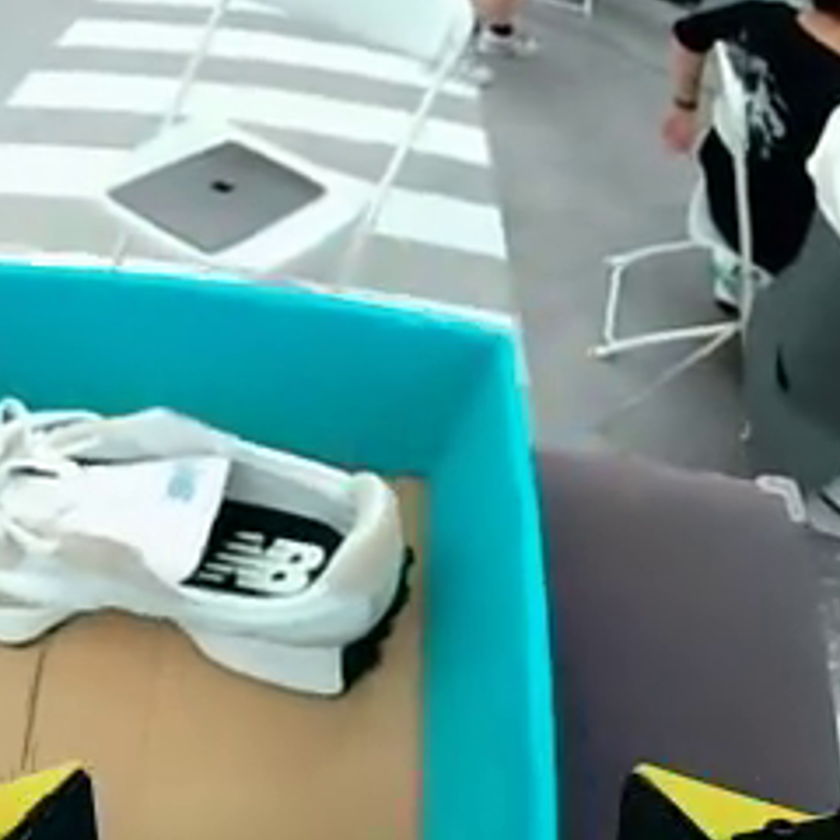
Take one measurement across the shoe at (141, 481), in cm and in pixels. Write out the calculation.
Physical span ≈ 9.1 cm
Edges: (120, 612), (154, 409)
Span in pixels = √((154 − 120)² + (612 − 409)²) = 206 px
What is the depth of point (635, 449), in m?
1.58
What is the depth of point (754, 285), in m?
1.36
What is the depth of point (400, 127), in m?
2.04
